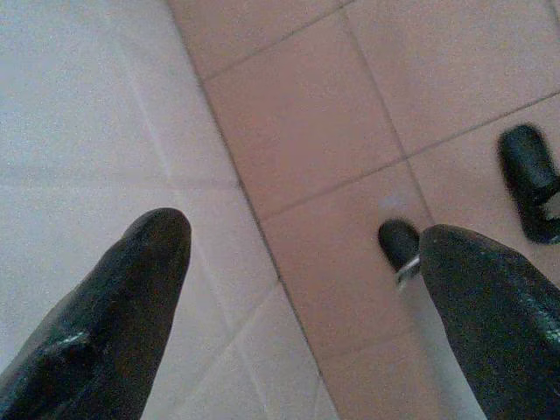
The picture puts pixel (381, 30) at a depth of sixty-three centimetres.
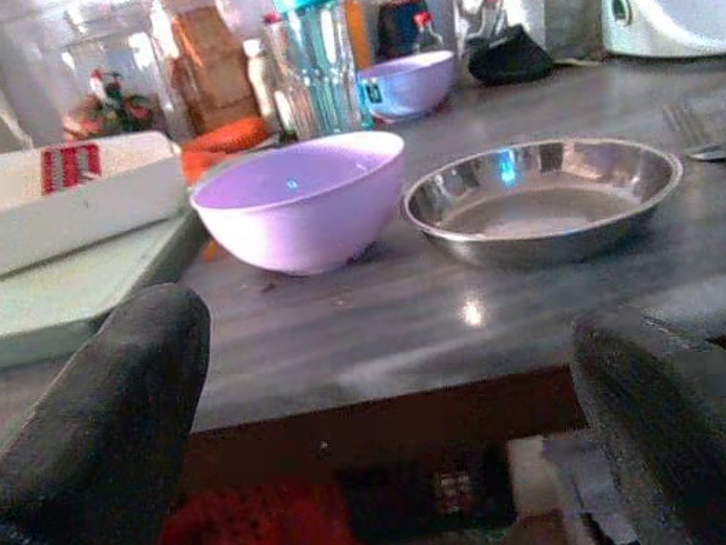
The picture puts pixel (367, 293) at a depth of thirty-two centimetres.
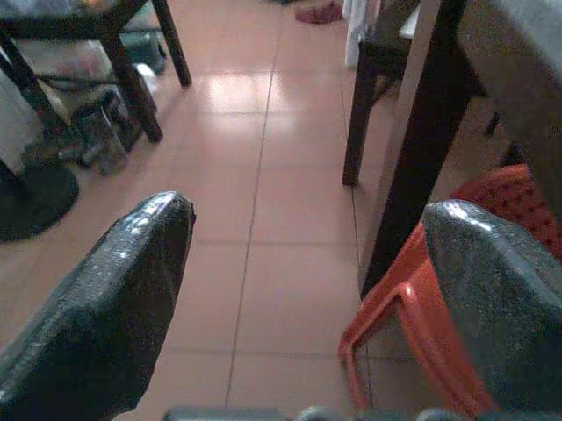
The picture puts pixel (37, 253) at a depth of ninety-nine centimetres.
